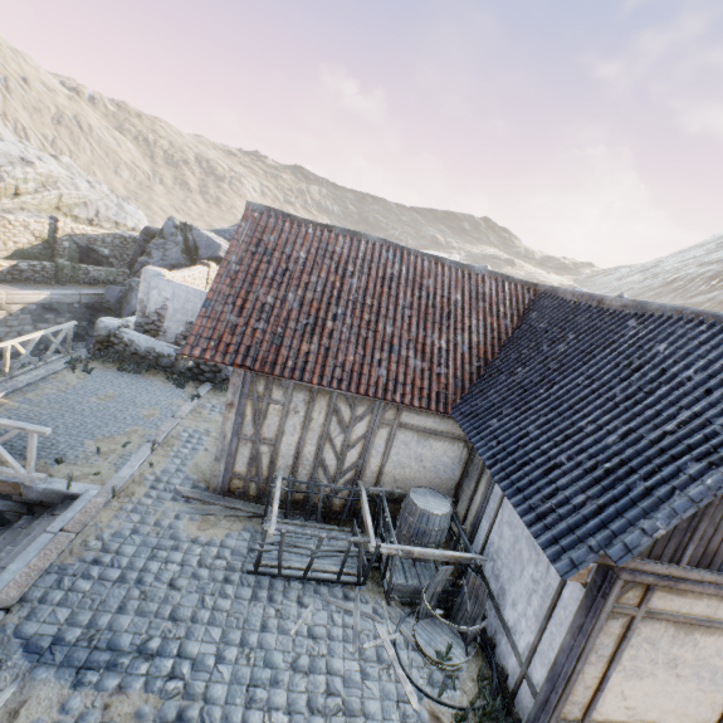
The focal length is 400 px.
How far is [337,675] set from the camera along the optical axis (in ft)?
18.8

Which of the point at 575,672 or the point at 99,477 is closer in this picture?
the point at 575,672

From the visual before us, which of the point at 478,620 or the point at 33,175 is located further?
the point at 33,175

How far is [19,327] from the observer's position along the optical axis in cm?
1844

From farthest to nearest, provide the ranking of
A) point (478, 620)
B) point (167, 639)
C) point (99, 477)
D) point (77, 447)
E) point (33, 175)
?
1. point (33, 175)
2. point (77, 447)
3. point (99, 477)
4. point (478, 620)
5. point (167, 639)

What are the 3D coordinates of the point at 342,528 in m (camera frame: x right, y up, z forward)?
(-0.38, -3.42, 8.38)

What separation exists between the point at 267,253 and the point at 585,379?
22.7 feet

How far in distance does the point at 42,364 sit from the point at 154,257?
38.8ft

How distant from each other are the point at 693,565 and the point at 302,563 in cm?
572

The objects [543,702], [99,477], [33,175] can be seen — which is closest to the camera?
[543,702]

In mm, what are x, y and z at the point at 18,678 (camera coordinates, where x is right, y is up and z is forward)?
(-3899, -3598, 4844)

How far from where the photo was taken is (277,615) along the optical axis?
6.37 metres

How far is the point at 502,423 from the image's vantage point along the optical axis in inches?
270

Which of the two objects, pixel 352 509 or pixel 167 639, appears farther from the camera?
pixel 352 509

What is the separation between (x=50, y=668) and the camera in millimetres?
5011

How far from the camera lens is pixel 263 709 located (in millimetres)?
5116

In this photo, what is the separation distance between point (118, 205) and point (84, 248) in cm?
1034

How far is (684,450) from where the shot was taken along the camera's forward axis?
14.3 ft

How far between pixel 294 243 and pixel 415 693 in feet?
28.3

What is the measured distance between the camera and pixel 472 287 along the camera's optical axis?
398 inches

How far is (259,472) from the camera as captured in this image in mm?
8478

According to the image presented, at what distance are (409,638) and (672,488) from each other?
182 inches

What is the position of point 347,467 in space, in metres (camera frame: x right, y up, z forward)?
(-0.28, -2.22, 8.61)
